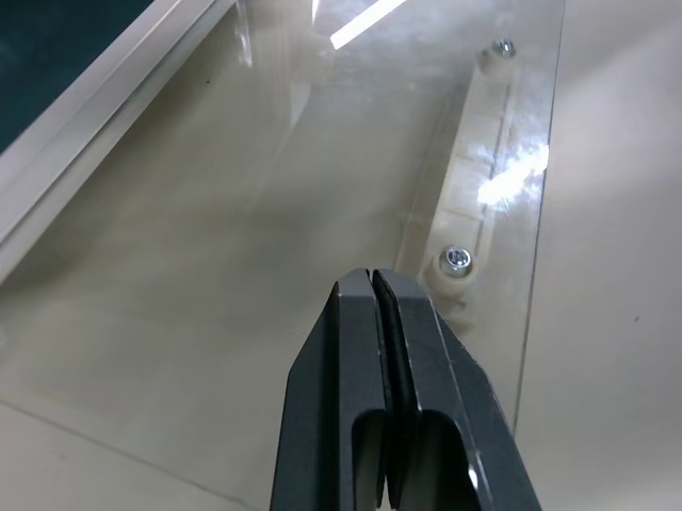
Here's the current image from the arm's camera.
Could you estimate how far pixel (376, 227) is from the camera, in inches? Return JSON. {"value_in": 5.7}
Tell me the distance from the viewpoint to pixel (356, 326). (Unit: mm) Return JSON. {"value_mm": 69}
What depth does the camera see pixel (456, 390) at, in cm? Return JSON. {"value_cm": 6.2}
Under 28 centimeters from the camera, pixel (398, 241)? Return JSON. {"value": true}
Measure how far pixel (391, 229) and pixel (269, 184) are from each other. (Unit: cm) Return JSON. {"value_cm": 5.1}
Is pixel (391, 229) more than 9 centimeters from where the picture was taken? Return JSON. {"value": true}
